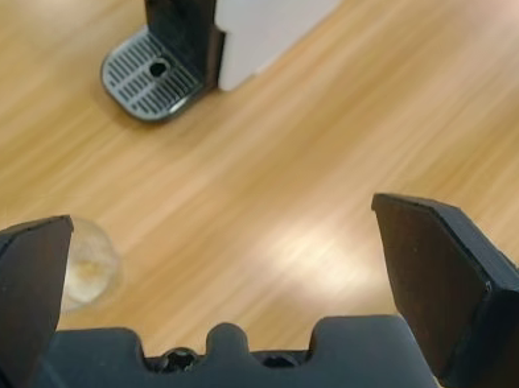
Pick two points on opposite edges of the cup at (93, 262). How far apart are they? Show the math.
Real size ≈ 7.4 cm
Opposite edges: (88, 304), (98, 226)
Size in pixels = √((98 - 88)² + (304 - 226)²) = 79 px
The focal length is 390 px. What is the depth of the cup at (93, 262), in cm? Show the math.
Depth = focal length × real size / size in pixels = 390 × 7.4 / 79 = 36.5 cm
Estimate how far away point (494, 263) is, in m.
0.080
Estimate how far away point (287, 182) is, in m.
0.399
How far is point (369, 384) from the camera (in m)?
0.051
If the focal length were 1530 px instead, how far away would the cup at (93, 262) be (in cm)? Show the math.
Depth = focal length × real size / size in pixels = 1530 × 7.4 / 79 = 143.3 cm
